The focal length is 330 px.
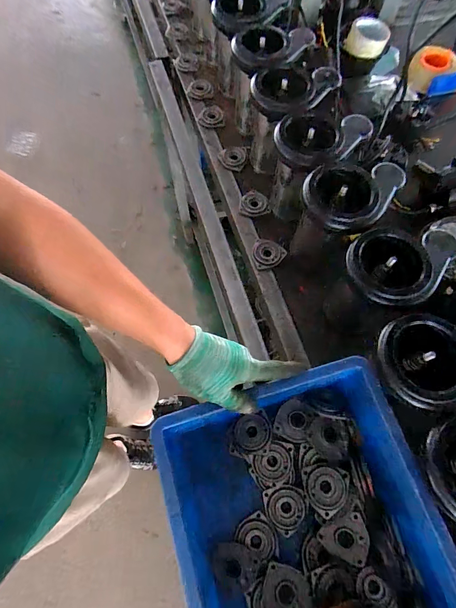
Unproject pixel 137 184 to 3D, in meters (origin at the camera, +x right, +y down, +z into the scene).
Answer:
(-0.520, -0.687, 1.905)

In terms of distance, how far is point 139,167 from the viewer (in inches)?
74.54

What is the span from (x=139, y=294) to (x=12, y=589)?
135.3 centimetres

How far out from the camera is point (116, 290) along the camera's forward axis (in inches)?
14.41

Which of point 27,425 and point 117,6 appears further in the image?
point 117,6

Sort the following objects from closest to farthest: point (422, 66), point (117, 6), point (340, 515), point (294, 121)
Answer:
point (340, 515)
point (294, 121)
point (422, 66)
point (117, 6)

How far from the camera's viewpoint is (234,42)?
2.183 ft

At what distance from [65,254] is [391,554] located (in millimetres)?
551

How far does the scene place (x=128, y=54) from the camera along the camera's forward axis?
2.074 m

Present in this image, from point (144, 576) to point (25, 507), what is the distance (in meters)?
1.121

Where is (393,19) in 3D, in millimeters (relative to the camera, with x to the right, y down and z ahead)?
(500, -859, 1006)

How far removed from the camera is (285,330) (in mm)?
630

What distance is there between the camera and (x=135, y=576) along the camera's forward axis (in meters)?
1.132

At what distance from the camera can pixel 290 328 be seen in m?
0.630

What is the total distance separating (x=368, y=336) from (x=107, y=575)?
4.023 ft

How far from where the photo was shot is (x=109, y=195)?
1.990 m

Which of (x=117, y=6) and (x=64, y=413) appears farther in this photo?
(x=117, y=6)

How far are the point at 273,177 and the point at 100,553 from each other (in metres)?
1.338

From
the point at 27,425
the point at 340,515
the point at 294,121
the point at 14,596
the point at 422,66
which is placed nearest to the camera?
the point at 27,425

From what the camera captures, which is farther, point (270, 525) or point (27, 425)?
point (270, 525)

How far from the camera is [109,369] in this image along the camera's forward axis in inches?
23.04

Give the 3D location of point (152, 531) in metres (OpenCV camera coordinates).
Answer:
(-0.254, 0.760, 1.113)

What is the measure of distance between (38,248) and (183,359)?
0.615 feet
